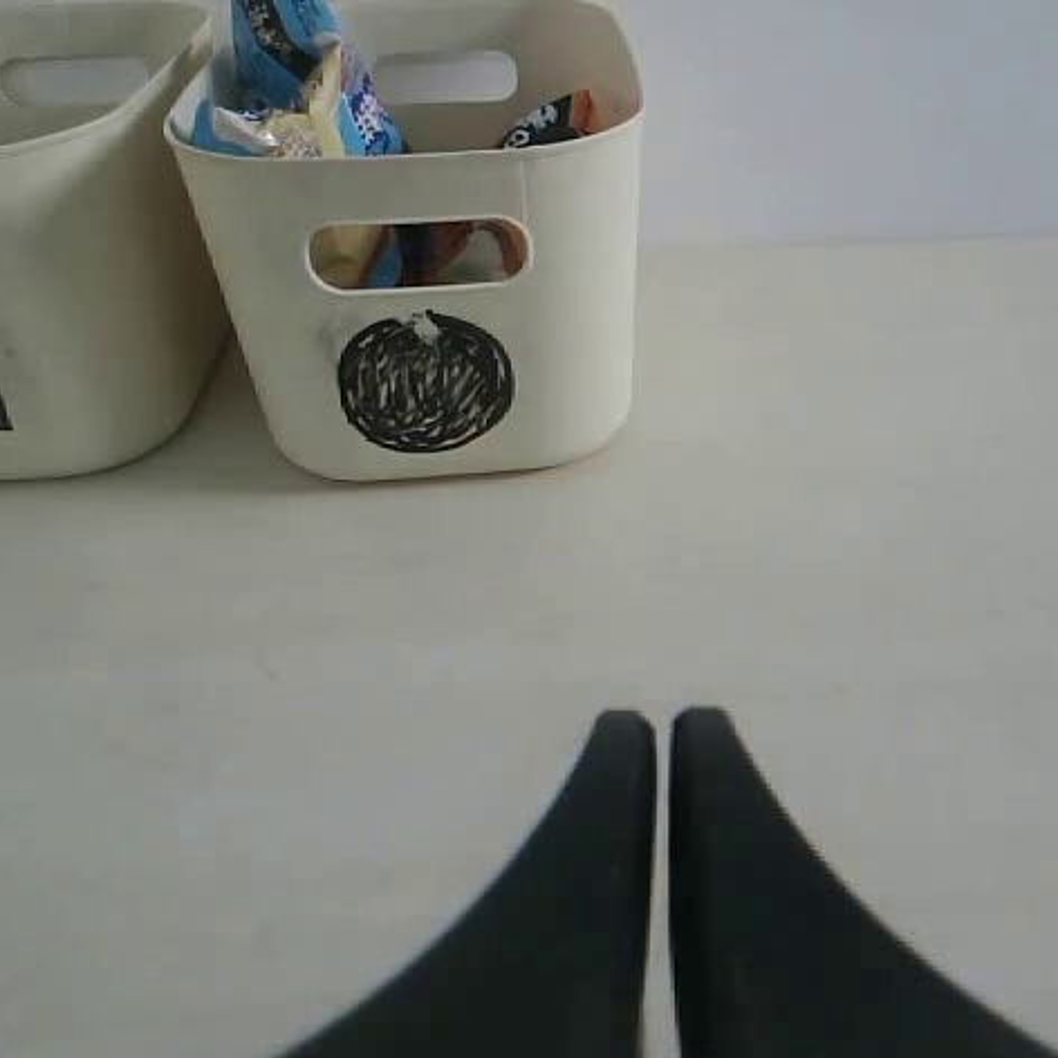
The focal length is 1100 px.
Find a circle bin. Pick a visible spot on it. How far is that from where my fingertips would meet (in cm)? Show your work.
Where the fingertips would meet: pixel (672, 783), depth ≈ 12.0 cm
Circle bin: pixel (465, 379), depth ≈ 43.5 cm
Forward = object depth - fingertip depth = 43.5 - 12.0 = 31.5 cm
Right of the fingertips ≈ -8.3 cm
Down from the fingertips ≈ -7.5 cm
Distance = sqrt(forward^2 + right^2 + down^2) = sqrt(31.5^2 + (-8.3)^2 + (-7.5)^2) = 33.4 cm
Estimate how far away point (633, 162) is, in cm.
41.8
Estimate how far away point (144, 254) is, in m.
0.443
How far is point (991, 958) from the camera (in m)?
0.291
